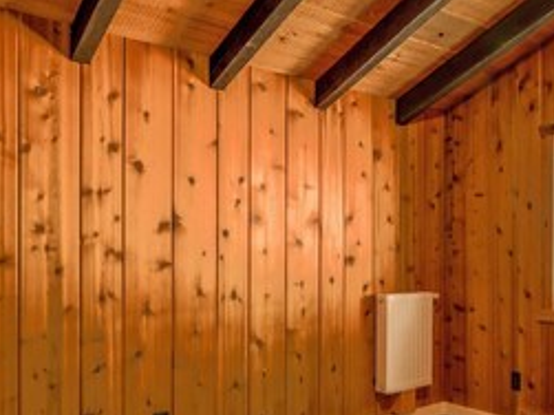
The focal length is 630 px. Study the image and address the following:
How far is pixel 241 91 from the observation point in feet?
11.5

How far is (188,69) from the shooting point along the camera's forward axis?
3374 millimetres

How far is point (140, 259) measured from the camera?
319cm

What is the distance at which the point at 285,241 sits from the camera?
3.59 m

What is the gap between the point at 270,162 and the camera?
357 cm

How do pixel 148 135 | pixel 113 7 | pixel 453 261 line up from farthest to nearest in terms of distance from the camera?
pixel 453 261 > pixel 148 135 > pixel 113 7

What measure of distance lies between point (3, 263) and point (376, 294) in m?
1.98

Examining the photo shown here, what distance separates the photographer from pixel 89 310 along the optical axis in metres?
3.07

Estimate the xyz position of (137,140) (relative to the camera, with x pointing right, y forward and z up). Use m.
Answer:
(-0.60, 3.22, 0.30)

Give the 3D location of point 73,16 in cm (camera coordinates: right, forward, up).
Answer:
(-81, 306, 80)

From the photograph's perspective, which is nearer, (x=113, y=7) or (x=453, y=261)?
(x=113, y=7)

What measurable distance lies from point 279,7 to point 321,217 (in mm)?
1343

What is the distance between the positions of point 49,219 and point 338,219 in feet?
4.98

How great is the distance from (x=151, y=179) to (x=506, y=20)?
195 centimetres

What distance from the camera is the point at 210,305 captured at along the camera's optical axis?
11.0 feet

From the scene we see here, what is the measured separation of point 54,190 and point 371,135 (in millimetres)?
1812

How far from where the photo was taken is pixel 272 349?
139 inches

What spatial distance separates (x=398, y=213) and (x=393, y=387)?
3.65 ft

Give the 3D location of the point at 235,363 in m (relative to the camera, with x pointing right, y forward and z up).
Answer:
(-0.19, 3.40, -0.82)

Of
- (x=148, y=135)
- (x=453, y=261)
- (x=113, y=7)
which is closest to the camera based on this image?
(x=113, y=7)

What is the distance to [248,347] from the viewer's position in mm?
3449

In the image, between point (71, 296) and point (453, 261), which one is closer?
point (71, 296)

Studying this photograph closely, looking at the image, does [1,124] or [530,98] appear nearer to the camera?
[1,124]
